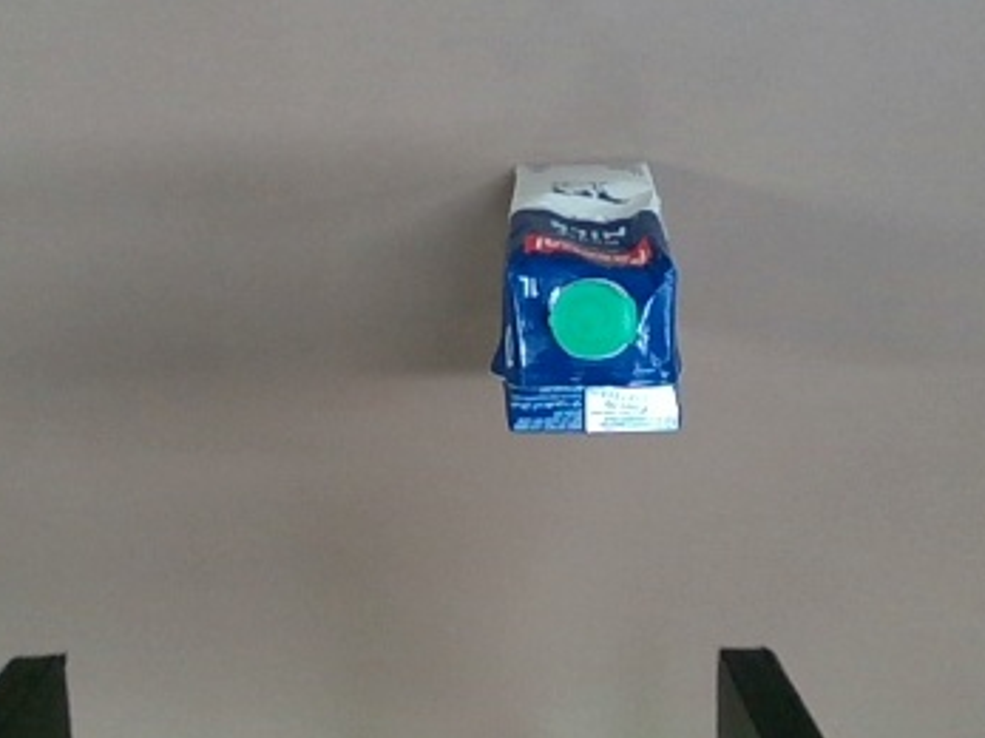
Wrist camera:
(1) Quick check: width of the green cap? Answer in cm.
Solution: About 4 centimetres
